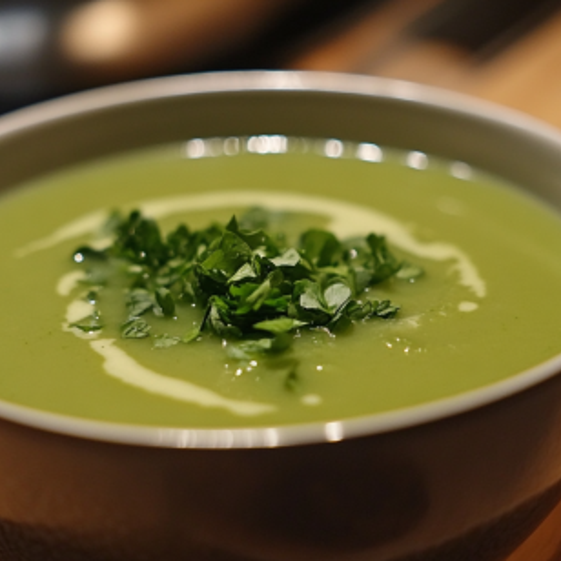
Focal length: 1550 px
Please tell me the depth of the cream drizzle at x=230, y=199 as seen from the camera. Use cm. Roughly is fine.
About 35 centimeters

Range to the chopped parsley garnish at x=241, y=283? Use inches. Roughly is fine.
About 11 inches

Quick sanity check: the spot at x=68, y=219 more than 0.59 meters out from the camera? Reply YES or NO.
NO

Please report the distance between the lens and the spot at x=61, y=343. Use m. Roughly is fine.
About 0.29 meters

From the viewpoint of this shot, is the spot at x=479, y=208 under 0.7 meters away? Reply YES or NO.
YES

